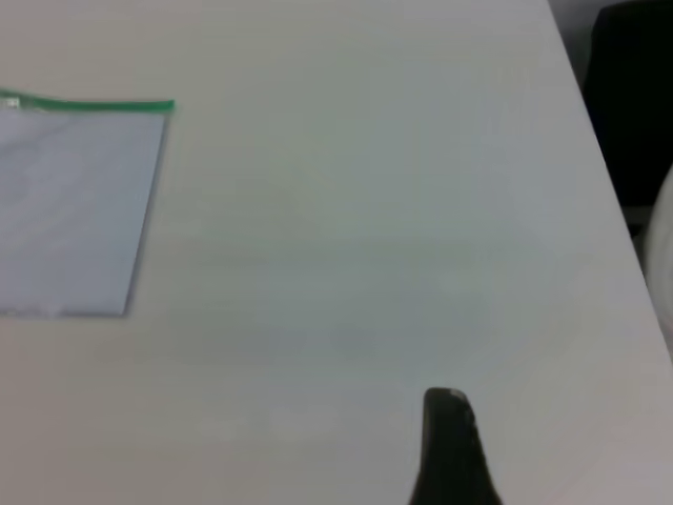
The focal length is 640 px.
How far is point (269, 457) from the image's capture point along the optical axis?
0.387 m

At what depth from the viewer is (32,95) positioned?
21.98 inches

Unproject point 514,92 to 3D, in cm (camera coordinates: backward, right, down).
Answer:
(-55.2, 15.8, -14.2)

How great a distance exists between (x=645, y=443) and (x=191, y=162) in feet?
1.236

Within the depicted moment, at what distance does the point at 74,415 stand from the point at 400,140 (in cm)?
31.6

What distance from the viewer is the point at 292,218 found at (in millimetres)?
484

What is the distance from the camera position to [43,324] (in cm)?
44.3

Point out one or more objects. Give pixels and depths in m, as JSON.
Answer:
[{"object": "bag", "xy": [74, 199], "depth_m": 0.501}]

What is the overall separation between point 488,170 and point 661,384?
19.7 cm

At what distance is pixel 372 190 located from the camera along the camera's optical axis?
0.496 m

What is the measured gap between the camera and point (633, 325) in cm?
43.2

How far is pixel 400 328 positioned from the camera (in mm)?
432

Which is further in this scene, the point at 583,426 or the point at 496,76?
the point at 496,76

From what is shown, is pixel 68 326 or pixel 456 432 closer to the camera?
pixel 456 432

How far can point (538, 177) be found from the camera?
1.644 feet

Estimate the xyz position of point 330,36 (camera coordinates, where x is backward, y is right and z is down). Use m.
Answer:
(-0.594, 0.000, -0.205)

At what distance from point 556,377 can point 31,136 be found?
0.449m

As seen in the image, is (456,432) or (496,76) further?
(496,76)
